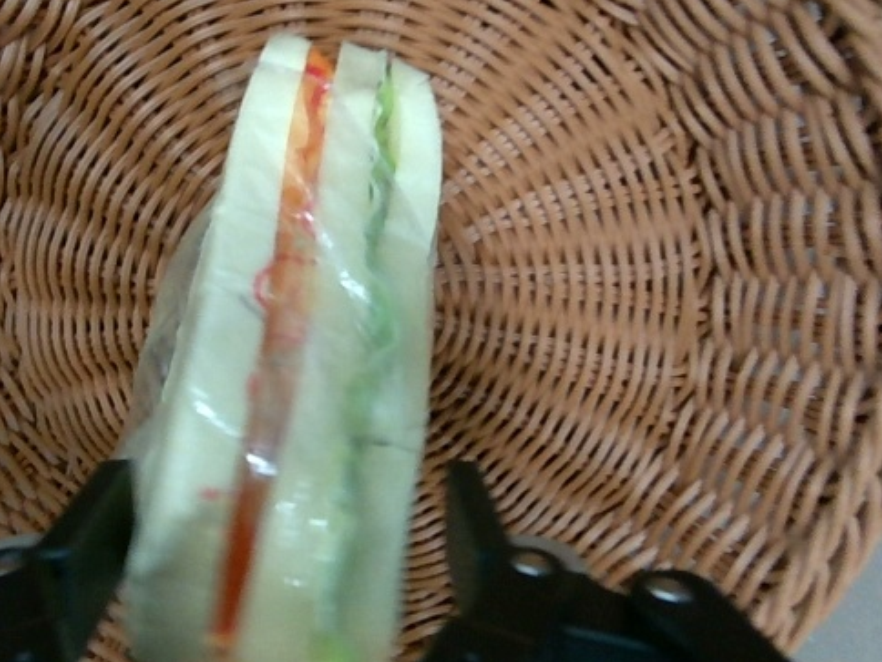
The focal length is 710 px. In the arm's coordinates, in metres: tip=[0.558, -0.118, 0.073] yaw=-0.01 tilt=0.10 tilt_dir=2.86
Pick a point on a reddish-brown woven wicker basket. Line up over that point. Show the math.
Reddish-brown woven wicker basket: pixel (669, 177)
Spot straight below the gripper: (295, 485)
Gap right in the image ~ 0.100 m
Gap up in the image ~ 0.069 m
Image right, in the arm's axes = (cos(yaw), sin(yaw)) = (cos(-0.01), sin(-0.01)) = (1.000, -0.010)
Image up, in the arm's axes = (-sin(yaw), cos(yaw)) = (0.010, 1.000)
Move = gap right * image right + gap up * image up = 0.100 * (1.000, -0.010) + 0.069 * (0.010, 1.000) = (0.101, 0.068) m
New position = tip + move = (0.558, -0.118) + (0.101, 0.068) = (0.659, -0.050) m
Distance to move = sqrt(0.101**2 + 0.068**2) = 0.122 m
Already lined up (within 0.02 m)? 0.122 >= 0.02, so no
